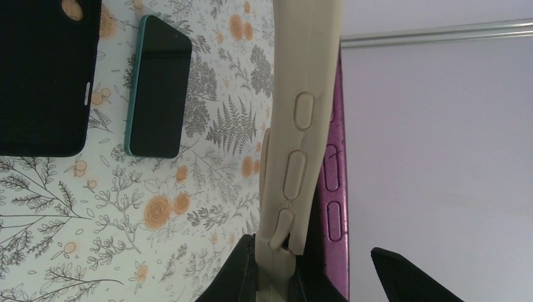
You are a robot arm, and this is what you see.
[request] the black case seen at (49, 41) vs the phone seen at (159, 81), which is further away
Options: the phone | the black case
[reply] the phone
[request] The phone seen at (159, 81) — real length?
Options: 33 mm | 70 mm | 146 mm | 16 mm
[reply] 146 mm
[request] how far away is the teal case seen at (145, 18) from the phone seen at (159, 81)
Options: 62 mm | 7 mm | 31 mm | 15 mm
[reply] 62 mm
